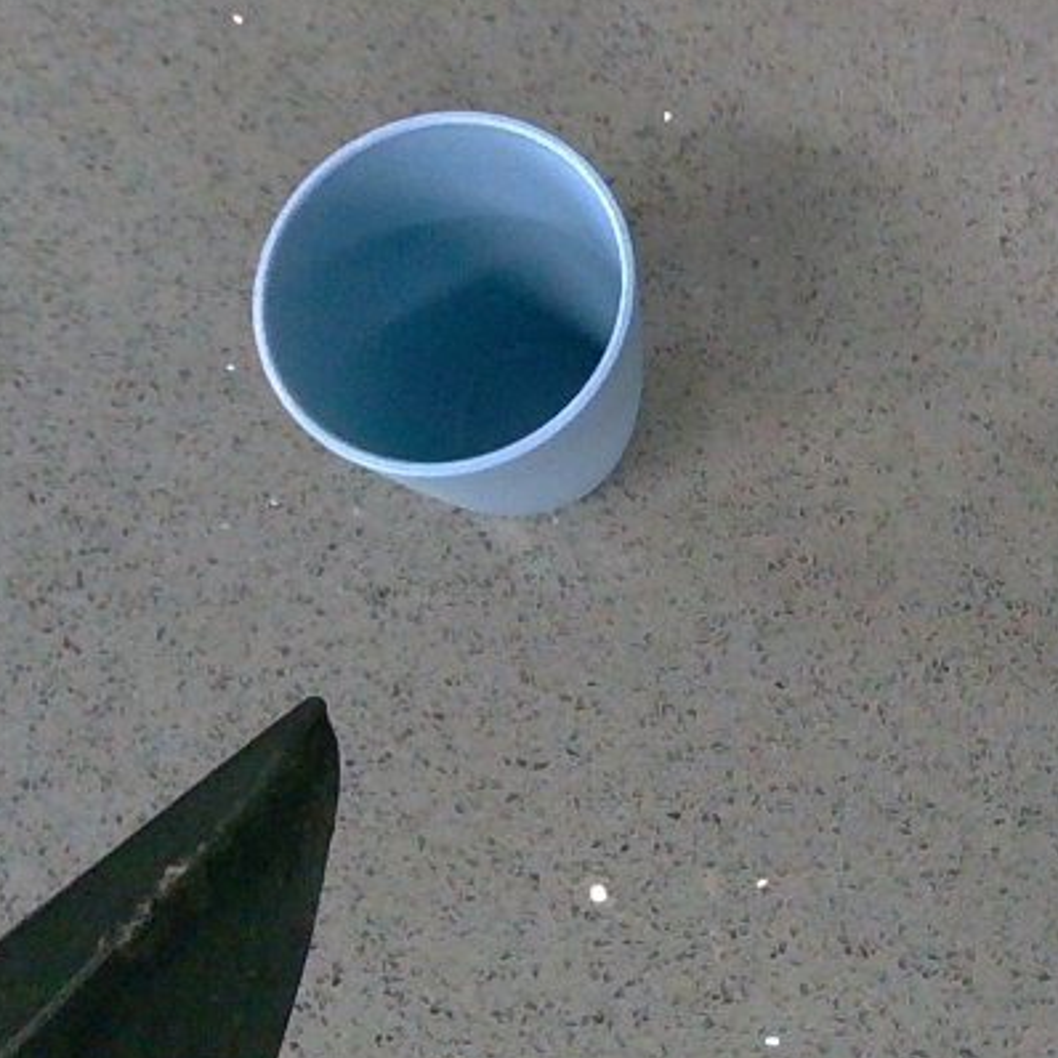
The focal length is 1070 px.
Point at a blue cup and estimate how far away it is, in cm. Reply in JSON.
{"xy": [442, 301], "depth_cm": 27.4}
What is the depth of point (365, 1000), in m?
0.28
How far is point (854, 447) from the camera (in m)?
0.31
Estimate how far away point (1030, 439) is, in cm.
30.9
